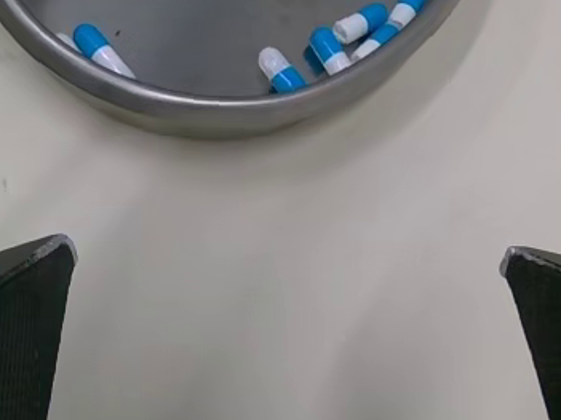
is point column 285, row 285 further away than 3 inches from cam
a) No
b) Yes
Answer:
b)
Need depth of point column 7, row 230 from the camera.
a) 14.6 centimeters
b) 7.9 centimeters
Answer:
a)
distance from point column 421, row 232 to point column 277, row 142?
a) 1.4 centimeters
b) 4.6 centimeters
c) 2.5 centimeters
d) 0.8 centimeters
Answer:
b)
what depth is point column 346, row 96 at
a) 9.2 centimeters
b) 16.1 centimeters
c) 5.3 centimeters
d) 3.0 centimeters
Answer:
b)
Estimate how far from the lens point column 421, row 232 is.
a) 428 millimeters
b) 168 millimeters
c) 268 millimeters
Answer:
b)
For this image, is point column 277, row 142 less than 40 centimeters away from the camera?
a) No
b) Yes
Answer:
b)
